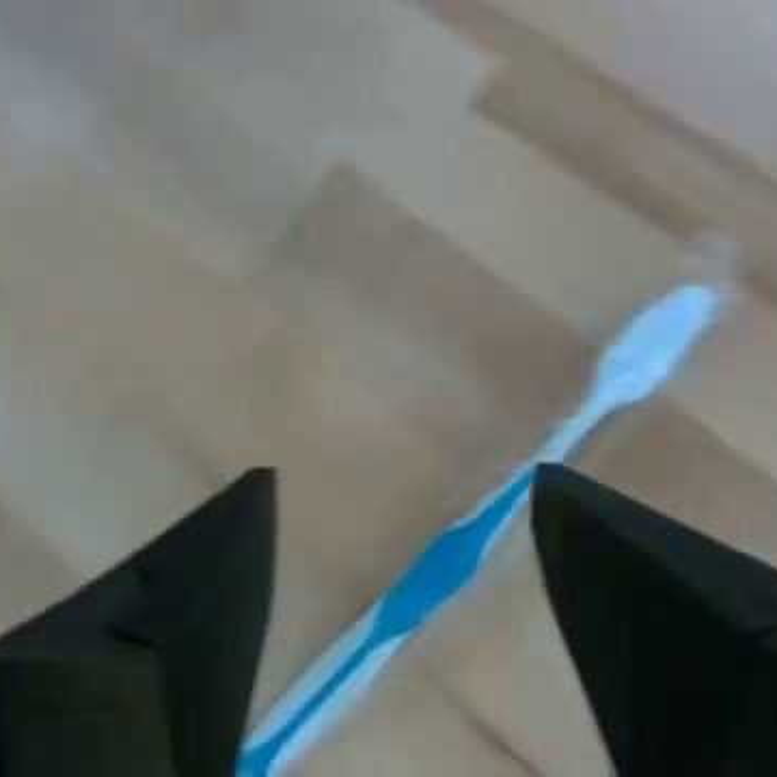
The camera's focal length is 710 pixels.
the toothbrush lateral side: Right
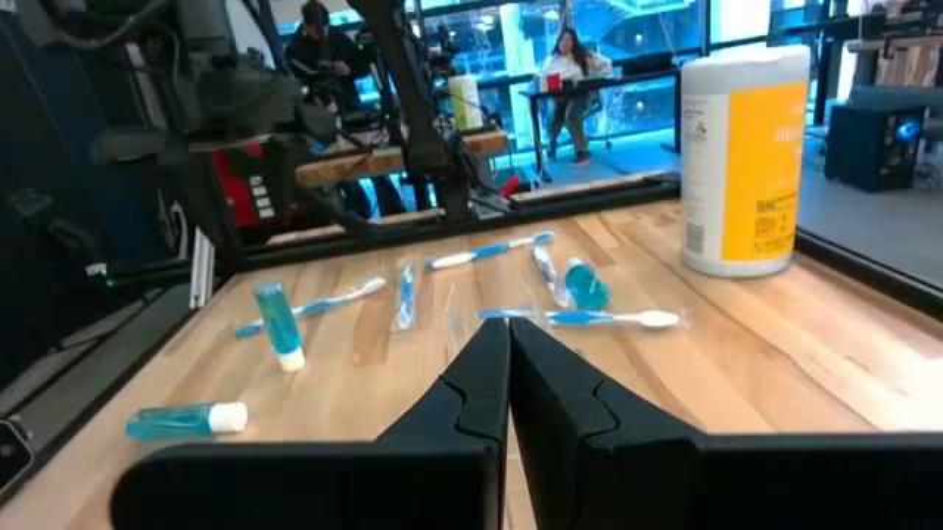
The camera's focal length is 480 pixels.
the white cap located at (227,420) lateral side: Left
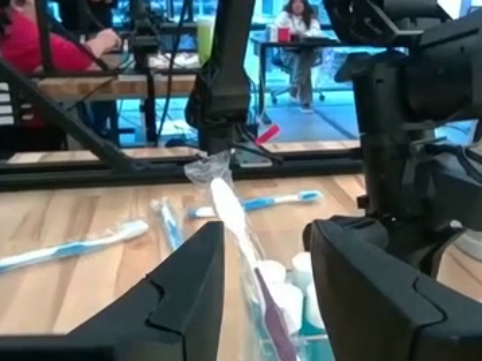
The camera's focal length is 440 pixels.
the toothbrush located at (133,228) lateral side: Left
